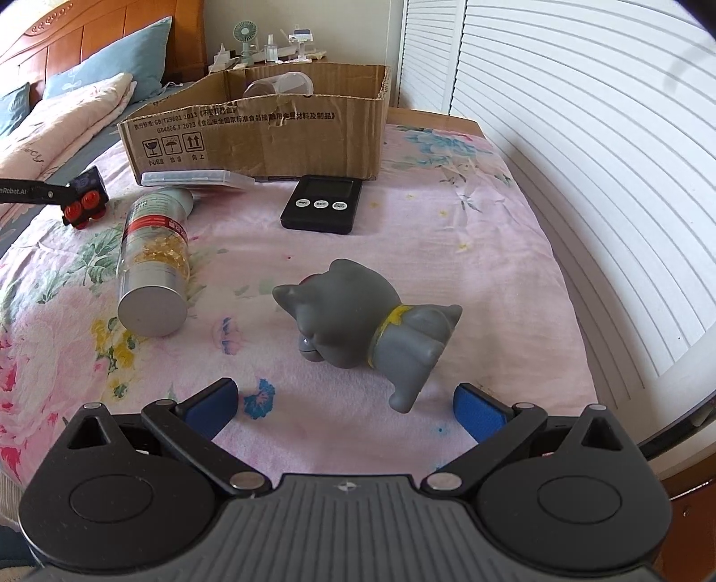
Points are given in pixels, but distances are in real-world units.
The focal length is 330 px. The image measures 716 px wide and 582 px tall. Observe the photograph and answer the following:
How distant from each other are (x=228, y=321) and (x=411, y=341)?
0.11 meters

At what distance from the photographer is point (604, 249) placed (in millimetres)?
301

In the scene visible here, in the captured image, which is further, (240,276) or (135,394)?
(240,276)

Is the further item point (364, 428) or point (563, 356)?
point (563, 356)

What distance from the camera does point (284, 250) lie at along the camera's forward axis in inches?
8.62

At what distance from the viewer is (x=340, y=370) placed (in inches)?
6.37

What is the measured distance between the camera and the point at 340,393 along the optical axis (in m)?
0.15

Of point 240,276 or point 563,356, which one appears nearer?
point 563,356

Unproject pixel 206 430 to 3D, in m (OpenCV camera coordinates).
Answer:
(-0.049, 0.043, 0.104)

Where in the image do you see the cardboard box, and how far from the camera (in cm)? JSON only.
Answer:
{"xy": [269, 134], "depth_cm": 24.3}

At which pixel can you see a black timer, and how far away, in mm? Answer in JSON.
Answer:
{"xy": [322, 202], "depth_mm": 241}

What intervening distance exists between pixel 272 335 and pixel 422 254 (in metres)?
0.11

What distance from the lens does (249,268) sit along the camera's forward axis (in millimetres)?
208

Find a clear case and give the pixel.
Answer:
[193,179]

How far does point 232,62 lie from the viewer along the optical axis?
1.02m

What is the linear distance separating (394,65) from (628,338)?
1482 millimetres

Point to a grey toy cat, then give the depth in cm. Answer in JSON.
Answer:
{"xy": [358, 318], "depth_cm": 13.5}

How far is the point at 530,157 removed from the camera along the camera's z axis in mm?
426

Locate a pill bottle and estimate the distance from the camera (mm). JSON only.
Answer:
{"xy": [155, 255], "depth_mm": 158}

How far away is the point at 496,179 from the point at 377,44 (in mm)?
1371

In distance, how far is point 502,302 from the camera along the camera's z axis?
187 mm

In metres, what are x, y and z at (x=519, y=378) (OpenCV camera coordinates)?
(0.091, 0.037, 0.156)
